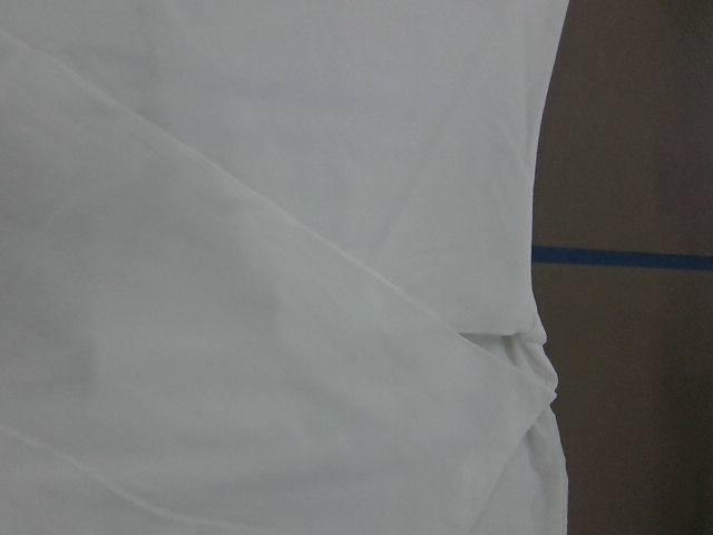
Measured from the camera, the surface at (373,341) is twenty-six centimetres away.
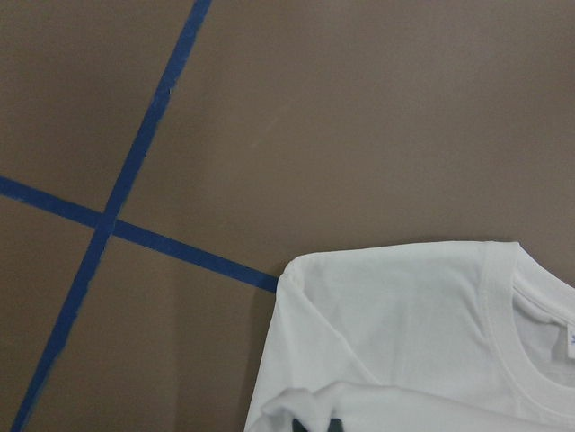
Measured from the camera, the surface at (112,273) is twenty-five centimetres away.
